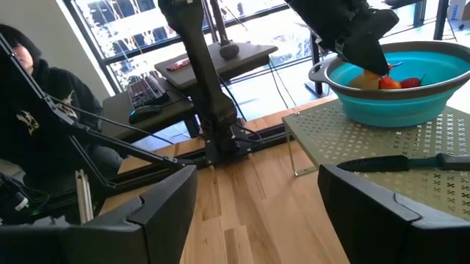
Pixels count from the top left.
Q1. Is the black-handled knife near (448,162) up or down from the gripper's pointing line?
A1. Move the gripper down.

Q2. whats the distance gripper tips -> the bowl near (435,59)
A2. 0.426 meters in a straight line.

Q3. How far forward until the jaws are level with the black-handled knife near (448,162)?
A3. Approx. 0.141 meters.

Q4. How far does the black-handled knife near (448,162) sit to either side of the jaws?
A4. It's 0.225 meters right.

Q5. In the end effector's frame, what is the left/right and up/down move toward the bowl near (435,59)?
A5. The gripper should go 0.302 meters right and 0.031 meters up.

